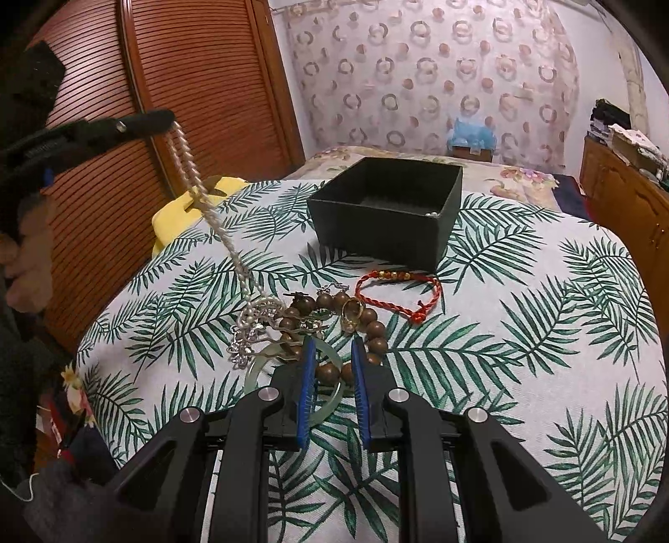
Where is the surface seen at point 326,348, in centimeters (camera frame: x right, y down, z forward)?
(-0.5, 4.7, 17.5)

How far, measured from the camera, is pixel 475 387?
13.5cm

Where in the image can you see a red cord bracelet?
(397, 292)

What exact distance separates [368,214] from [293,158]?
4.431 ft

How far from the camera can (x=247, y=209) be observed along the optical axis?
395 mm

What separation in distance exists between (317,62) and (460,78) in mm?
1166

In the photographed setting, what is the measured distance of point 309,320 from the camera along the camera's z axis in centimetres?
19.5

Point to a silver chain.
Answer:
[242, 346]

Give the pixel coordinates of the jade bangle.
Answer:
(330, 407)

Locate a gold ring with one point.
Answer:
[351,311]

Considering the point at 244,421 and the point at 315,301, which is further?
the point at 315,301

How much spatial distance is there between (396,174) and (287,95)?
218.0cm

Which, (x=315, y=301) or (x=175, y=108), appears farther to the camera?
(x=175, y=108)

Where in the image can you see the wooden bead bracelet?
(334, 369)

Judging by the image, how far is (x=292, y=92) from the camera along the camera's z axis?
183.3 cm

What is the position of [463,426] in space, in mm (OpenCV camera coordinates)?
(39, 44, 62)

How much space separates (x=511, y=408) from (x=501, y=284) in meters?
0.110

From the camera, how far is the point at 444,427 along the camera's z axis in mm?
65

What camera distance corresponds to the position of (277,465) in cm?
12.4

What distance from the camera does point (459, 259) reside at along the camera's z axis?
220 mm

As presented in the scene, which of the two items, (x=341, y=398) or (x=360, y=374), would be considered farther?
(x=341, y=398)

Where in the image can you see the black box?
(386,209)

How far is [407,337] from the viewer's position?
17.5 cm
